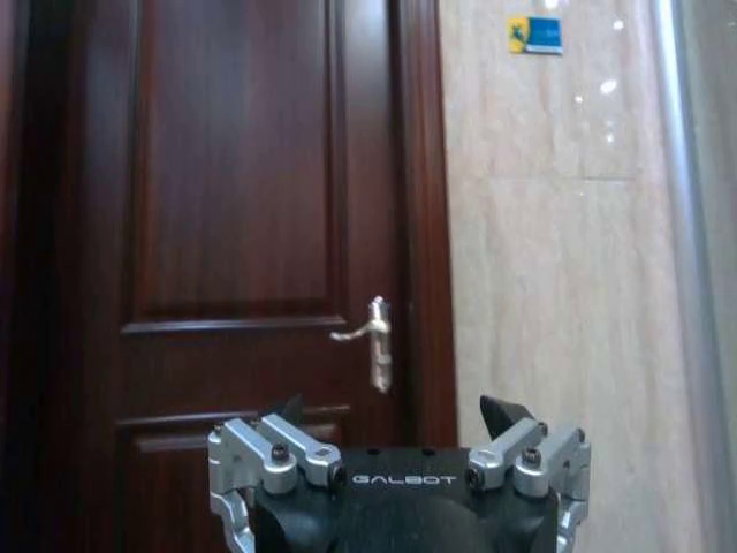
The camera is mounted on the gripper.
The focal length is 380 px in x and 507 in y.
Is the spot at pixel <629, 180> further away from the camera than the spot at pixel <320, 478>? yes
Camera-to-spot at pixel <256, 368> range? 0.75 metres
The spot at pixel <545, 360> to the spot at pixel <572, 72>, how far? 0.47 metres
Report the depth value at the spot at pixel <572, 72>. 0.80 metres
